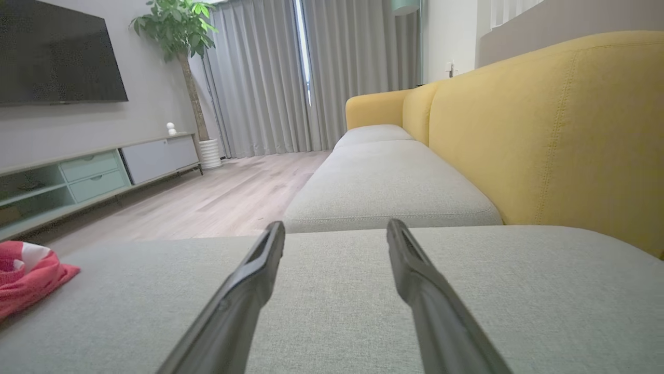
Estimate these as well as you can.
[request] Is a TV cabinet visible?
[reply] yes
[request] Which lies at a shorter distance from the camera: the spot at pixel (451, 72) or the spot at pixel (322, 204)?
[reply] spot at pixel (322, 204)
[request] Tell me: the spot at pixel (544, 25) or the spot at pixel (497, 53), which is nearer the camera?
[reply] spot at pixel (544, 25)
